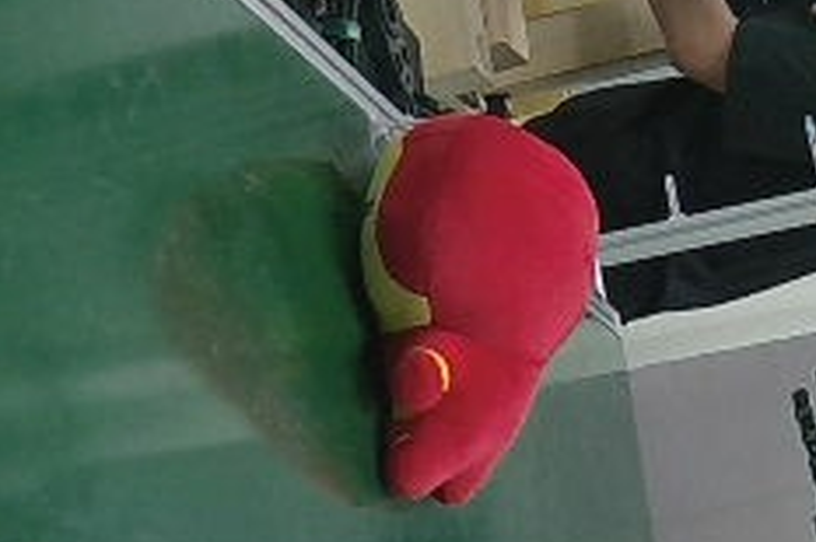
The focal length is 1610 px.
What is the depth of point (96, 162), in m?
0.523
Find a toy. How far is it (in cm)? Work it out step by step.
Location: (478, 211)
Edge pixels: (479, 117), (479, 491)
Apparent size = 491 - 117 = 374 px
Real size: about 19.1 cm
Depth = focal length * real size / apparent size = 1610 * 19.1 / 374 = 82.2 cm
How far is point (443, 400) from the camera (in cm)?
77.9
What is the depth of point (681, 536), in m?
1.749
